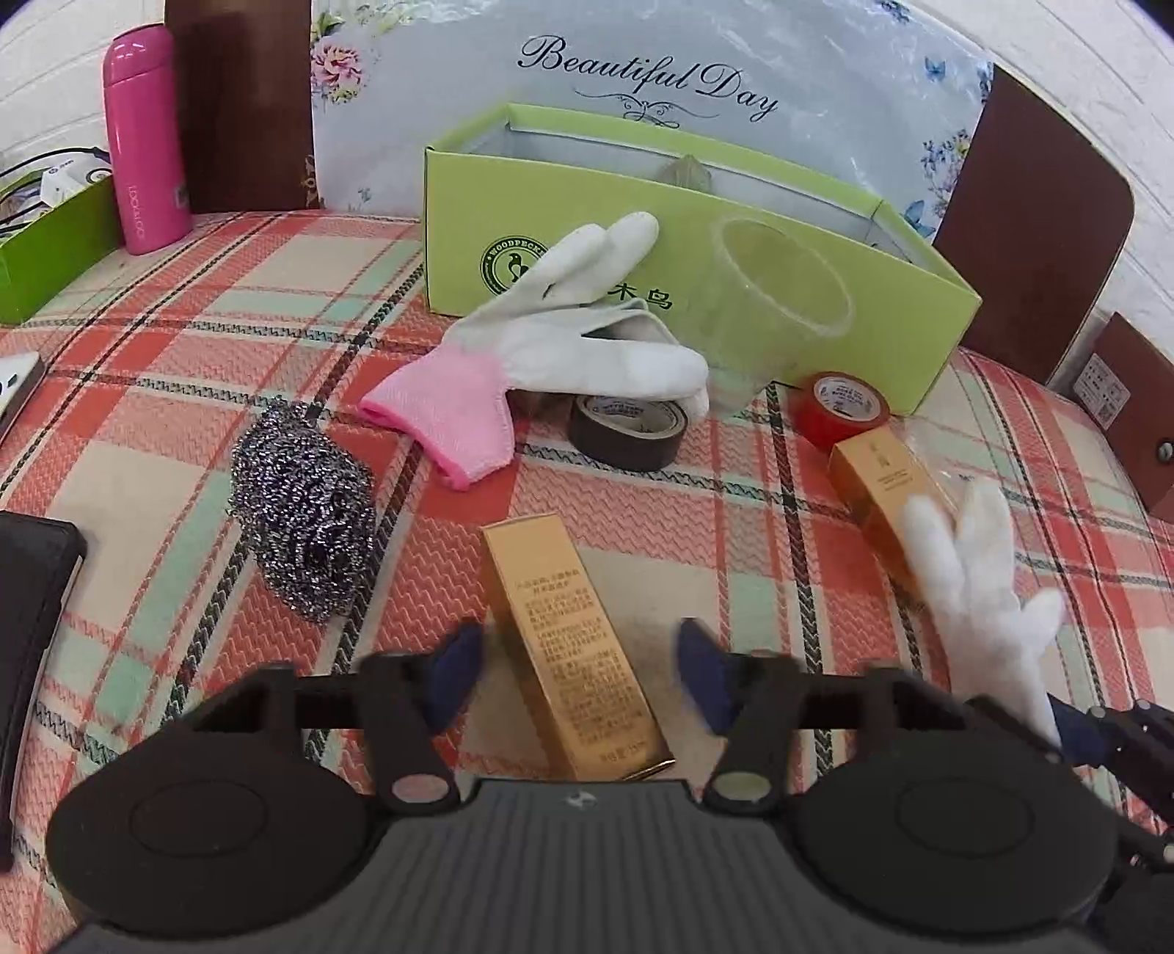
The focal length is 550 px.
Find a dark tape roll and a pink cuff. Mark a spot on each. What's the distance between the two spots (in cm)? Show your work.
Dark tape roll: at (621, 432), depth ≈ 20.3 cm
Pink cuff: at (446, 398), depth ≈ 20.9 cm
Offset across the image ≈ 7.0 cm
Depth offset = 20.9 - 20.3 = 0.6 cm
Distance = √(offset across the image² + depth offset²) = √(7.0² + 0.6²) = 7.0 cm
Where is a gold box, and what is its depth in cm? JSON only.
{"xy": [580, 690], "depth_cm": 12.6}
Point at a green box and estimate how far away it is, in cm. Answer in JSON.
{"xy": [789, 273], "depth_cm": 21.3}
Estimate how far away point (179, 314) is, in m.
0.240
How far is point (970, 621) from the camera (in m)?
0.157
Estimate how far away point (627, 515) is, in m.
0.202
